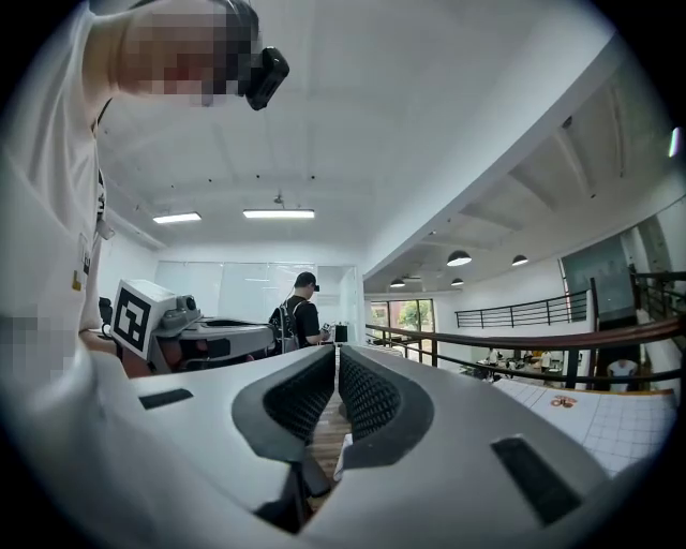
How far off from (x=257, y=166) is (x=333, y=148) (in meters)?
1.340

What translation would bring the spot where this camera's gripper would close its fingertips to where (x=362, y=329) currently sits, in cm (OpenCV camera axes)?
(46.3, 123.1, 314.3)

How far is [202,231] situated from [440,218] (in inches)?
187.56

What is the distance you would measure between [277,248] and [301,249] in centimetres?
55.6

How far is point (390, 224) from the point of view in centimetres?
238.0

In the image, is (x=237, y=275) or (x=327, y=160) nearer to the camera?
(x=327, y=160)

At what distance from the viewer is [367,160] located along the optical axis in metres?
2.355

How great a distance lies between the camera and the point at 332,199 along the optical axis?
3177 mm

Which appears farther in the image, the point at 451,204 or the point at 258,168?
the point at 258,168

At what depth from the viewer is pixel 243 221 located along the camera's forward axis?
3424 mm

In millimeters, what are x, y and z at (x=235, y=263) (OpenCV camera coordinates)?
(-2340, -114, 3217)

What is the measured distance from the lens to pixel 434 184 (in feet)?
4.566

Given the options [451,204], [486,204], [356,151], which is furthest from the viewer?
[486,204]

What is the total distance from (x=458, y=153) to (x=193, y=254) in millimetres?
4995

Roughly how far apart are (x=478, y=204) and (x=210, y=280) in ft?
20.632

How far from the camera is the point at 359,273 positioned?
3.567 m

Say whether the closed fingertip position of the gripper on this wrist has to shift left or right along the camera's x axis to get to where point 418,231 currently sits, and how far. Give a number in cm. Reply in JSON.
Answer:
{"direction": "right", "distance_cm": 89.3}

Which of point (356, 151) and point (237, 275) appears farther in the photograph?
point (237, 275)

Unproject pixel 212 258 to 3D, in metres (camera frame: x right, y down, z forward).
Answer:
(-2.936, -0.216, 3.143)

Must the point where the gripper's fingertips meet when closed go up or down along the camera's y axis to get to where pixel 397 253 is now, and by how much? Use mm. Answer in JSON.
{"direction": "up", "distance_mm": 279}

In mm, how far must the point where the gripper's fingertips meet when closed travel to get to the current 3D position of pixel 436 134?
2037

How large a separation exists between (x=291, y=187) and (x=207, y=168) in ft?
5.361

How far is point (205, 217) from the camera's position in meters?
3.234

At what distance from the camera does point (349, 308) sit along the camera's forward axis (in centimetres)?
355.3

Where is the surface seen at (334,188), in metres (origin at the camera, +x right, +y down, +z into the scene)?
(-0.116, -1.536, 2.912)

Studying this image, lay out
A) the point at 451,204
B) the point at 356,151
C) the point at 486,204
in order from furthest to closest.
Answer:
the point at 486,204 → the point at 356,151 → the point at 451,204

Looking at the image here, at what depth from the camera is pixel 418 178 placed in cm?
163.4
